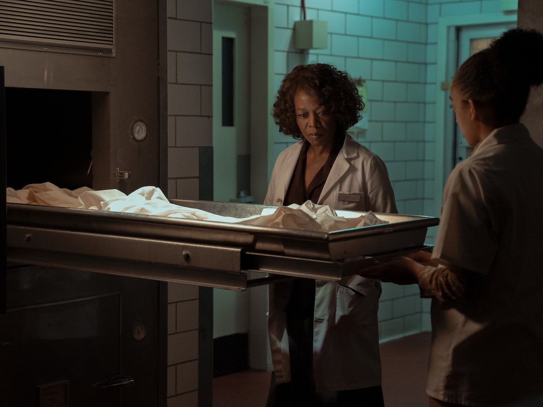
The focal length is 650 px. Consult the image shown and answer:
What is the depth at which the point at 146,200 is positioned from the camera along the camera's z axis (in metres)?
2.30

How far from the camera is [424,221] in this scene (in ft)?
6.30

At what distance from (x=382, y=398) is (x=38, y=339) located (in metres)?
1.39

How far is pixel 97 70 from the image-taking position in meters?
2.62

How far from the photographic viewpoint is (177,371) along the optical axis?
3185 millimetres

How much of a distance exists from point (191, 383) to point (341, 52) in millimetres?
2697

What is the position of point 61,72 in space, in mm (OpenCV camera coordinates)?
(-816, -511, 2517)

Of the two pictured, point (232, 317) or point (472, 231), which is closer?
point (472, 231)

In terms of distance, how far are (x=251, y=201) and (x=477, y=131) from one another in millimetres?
2891

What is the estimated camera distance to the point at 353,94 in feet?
8.98

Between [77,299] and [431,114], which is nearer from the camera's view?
[77,299]

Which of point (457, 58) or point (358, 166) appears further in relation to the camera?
point (457, 58)

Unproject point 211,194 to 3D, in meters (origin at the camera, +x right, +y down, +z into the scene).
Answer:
(-0.30, -0.05, 3.27)

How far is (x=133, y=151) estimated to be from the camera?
2779 millimetres

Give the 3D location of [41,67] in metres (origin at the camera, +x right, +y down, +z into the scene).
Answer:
(-0.88, -0.52, 2.46)

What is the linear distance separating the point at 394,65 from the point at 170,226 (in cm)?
385

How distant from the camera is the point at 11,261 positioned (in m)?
2.15

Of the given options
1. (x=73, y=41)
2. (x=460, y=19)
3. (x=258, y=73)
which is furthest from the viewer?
(x=460, y=19)

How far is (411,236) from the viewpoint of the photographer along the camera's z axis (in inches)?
75.0

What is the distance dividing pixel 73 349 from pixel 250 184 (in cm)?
208

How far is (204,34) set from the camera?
3.15 metres

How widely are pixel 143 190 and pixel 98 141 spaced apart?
458 mm

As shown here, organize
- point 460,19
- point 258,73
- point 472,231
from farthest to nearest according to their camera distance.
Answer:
point 460,19, point 258,73, point 472,231
